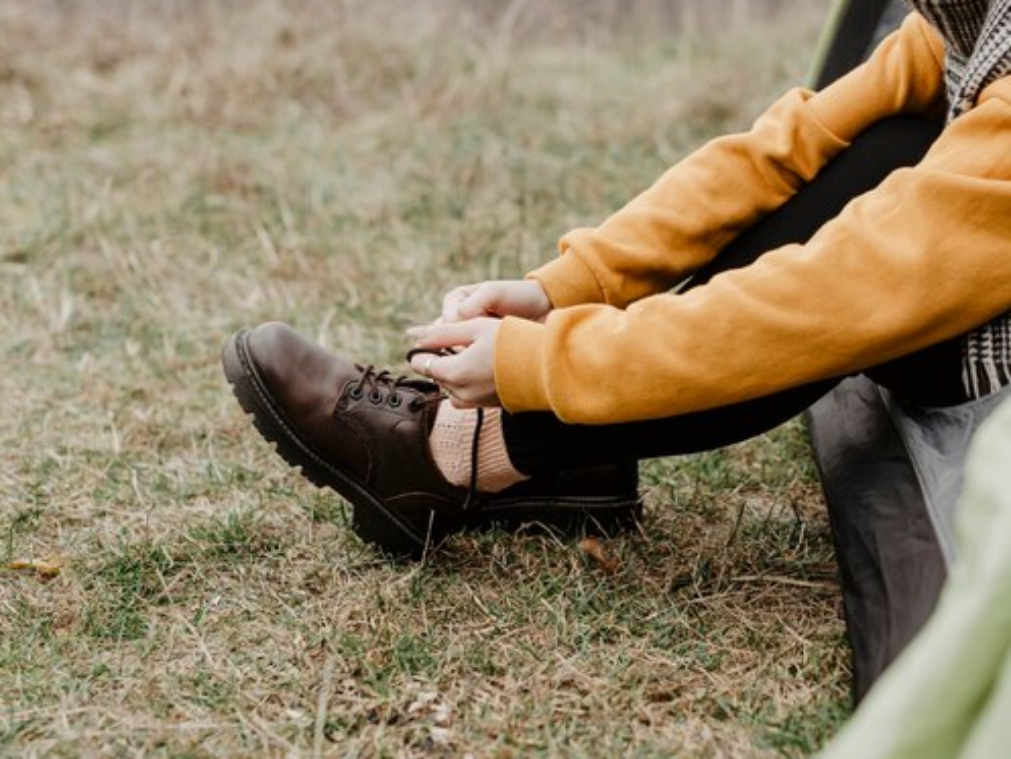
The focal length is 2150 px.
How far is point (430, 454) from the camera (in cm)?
165.6
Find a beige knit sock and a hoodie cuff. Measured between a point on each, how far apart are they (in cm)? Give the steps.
Beige knit sock: pixel (460, 448), depth ≈ 165.2 cm
Hoodie cuff: pixel (519, 365), depth ≈ 151.5 cm
Difference in the image plane ≈ 8.3 cm
Depth difference = 165.2 - 151.5 = 13.7 cm
Total distance = sqrt(difference in the image plane^2 + depth difference^2) = sqrt(8.3^2 + 13.7^2) = 16.0 cm
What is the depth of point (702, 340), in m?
1.465
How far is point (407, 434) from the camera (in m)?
1.648
